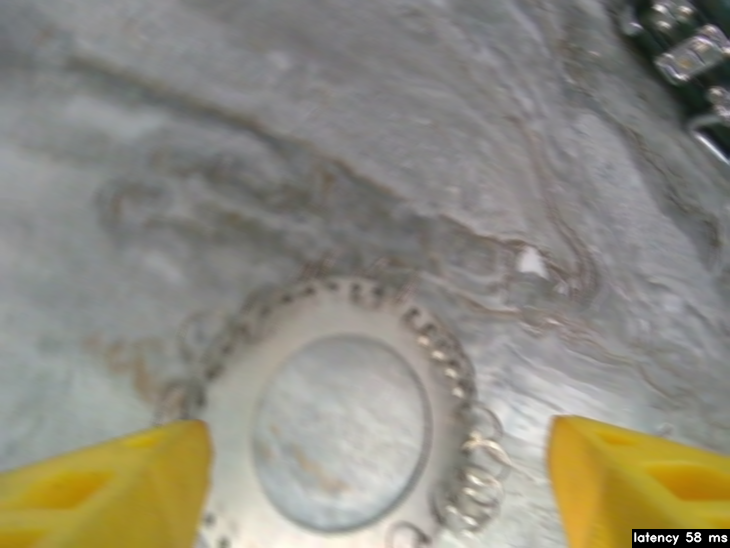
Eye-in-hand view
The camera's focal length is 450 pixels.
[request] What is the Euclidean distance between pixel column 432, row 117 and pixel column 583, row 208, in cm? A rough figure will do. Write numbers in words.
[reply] Twelve centimetres
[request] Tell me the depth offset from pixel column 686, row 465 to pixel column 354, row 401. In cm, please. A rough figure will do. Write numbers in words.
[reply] Fourteen centimetres
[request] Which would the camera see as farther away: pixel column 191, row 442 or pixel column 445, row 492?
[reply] Pixel column 445, row 492
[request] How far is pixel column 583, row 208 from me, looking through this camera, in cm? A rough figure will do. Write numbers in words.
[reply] Twenty-nine centimetres
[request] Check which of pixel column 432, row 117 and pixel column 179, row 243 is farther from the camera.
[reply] Pixel column 432, row 117
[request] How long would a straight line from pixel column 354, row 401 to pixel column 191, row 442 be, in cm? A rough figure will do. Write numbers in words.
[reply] Thirteen centimetres
